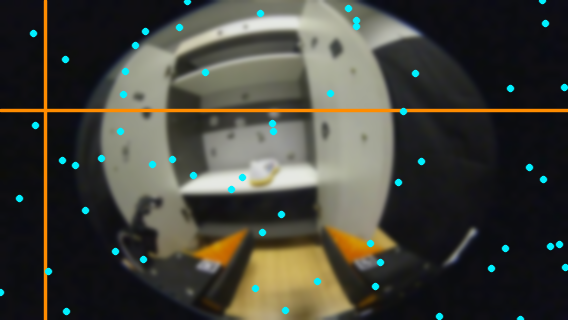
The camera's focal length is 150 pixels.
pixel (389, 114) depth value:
9.9 centimetres
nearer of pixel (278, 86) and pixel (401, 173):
pixel (278, 86)
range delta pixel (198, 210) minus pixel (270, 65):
12.6 centimetres
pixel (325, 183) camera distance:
32.9 centimetres
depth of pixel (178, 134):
42.2 centimetres
